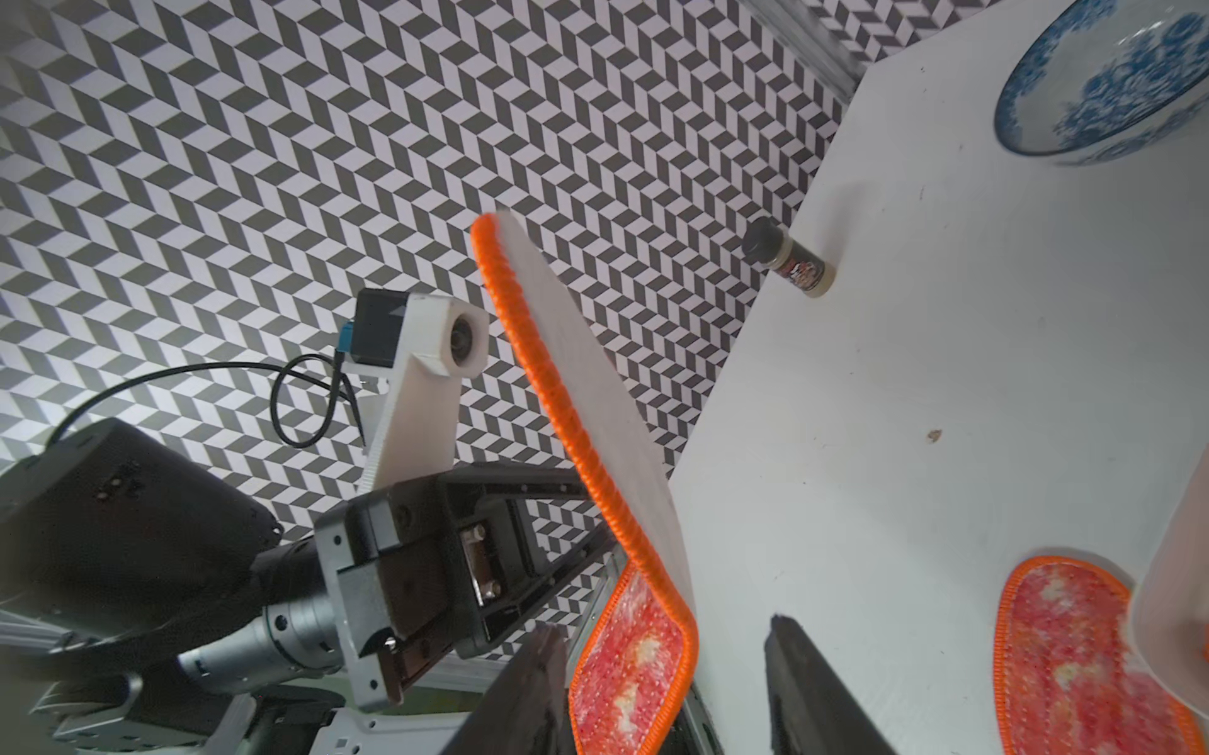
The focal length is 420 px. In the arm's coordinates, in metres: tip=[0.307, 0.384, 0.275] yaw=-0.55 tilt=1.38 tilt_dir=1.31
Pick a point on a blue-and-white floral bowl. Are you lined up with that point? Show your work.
Blue-and-white floral bowl: at (1106, 85)
Where the gripper would land, going straight down: (1092, 733)
Gap right in the image ≈ 0.199 m
Gap up in the image ≈ 0.304 m
Image right, in the arm's axes = (cos(yaw), sin(yaw)) = (cos(-0.55), sin(-0.55)) = (0.853, -0.523)
Image up, in the arm's axes = (-sin(yaw), cos(yaw)) = (0.523, 0.853)
Move = gap right × image right + gap up × image up = 0.199 × (0.853, -0.523) + 0.304 × (0.523, 0.853) = (0.329, 0.155) m
Goal = tip + move = (0.307, 0.384) + (0.329, 0.155) = (0.636, 0.539) m
Length of the move = √(0.329² + 0.155²) = 0.364 m
Lined up (within 0.02 m)? 0.364 ≥ 0.02, so no
